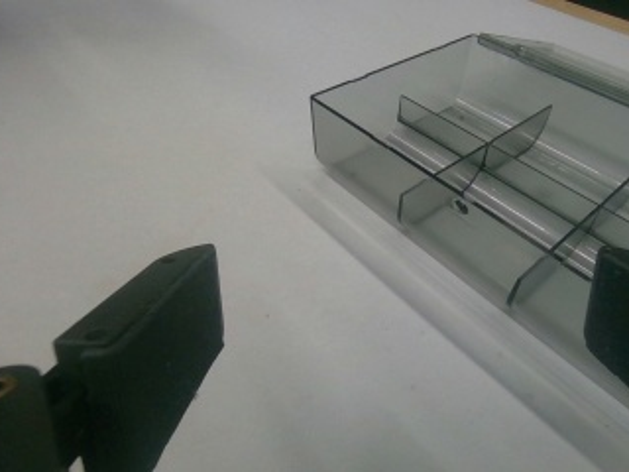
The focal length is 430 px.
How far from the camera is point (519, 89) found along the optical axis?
0.774ft

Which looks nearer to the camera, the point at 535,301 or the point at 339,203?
the point at 535,301

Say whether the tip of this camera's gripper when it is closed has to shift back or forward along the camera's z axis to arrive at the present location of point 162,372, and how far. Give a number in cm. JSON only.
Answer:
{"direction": "back", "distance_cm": 4.0}

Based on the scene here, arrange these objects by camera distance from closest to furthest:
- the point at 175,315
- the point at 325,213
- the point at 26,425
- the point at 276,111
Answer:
the point at 26,425 → the point at 175,315 → the point at 325,213 → the point at 276,111

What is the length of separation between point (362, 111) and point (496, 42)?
3.72 inches

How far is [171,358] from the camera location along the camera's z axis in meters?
0.074

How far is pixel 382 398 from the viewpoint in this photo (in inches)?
5.68

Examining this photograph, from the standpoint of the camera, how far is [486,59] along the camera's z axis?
0.243m

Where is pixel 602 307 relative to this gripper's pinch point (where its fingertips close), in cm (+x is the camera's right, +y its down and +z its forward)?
(3.9, 0.8, -2.9)

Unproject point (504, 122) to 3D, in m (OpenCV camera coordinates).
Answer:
(0.115, -0.069, 0.249)

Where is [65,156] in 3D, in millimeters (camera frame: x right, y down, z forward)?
(-134, -43, 245)

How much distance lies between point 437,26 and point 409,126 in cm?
18.4

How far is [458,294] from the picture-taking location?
17.2 cm

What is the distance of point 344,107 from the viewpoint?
0.694 ft

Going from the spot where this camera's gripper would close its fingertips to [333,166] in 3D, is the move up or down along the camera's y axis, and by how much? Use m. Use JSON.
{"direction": "up", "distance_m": 0.041}

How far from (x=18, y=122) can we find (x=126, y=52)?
103 mm

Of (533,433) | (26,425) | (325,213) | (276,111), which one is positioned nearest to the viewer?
(26,425)

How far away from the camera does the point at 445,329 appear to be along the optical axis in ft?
0.529

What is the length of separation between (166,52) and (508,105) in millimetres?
251

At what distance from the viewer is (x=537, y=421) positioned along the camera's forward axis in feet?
0.444

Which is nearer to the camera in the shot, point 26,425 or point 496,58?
point 26,425

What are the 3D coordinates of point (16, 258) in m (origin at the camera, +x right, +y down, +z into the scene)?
(-0.127, 0.010, 0.195)

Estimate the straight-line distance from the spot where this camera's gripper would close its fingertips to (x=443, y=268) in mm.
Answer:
81

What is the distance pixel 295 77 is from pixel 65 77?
0.513ft

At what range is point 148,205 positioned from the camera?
8.50 inches

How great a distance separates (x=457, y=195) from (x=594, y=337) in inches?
2.82

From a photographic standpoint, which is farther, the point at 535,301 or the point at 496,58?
the point at 496,58
